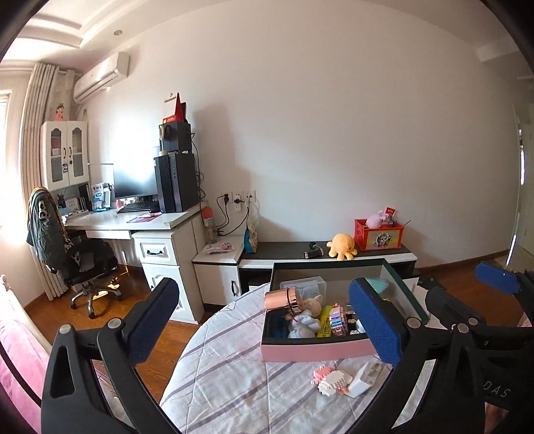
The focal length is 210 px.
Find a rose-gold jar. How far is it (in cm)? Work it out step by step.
Position in the image: (280, 299)
Edge pixels: (264, 300), (301, 300)
Size in the image = 301 - 264 = 37 px
Actual size ~ 5.9 cm
Distance = focal length * actual size / size in the image = 210 * 5.9 / 37 = 33.5 cm
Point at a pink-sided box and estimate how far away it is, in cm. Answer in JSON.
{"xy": [338, 274], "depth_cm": 46.2}
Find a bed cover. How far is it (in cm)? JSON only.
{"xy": [221, 388], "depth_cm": 21.6}
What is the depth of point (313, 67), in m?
1.168
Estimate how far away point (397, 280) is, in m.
0.356
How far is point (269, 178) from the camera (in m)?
1.419
